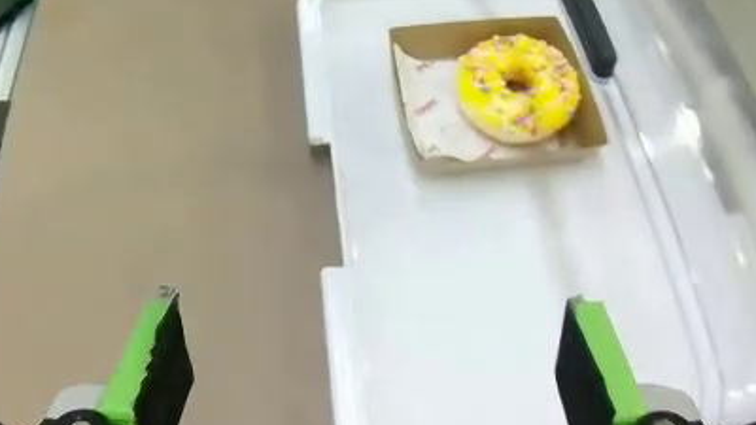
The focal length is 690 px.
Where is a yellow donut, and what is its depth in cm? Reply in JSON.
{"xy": [520, 93], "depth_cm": 48.8}
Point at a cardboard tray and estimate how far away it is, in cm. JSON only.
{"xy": [429, 40], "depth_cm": 53.7}
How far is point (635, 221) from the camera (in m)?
0.453
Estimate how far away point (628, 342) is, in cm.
40.2
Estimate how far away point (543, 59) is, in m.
0.503
